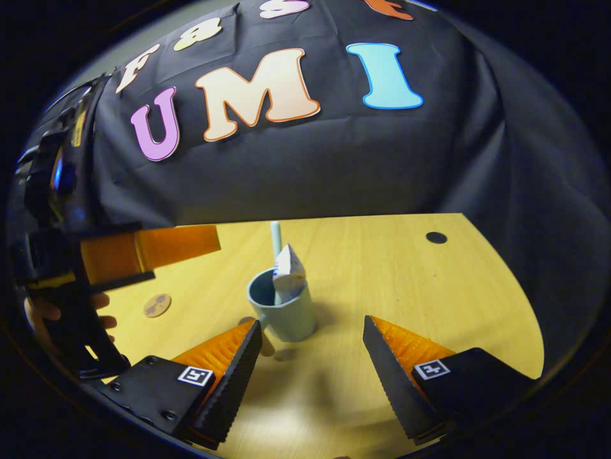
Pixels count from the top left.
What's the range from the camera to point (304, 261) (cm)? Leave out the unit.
43.3

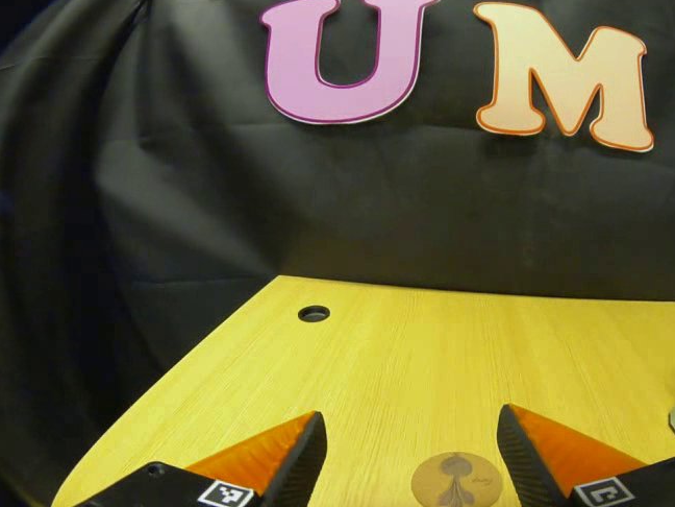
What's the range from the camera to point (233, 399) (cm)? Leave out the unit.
34.1

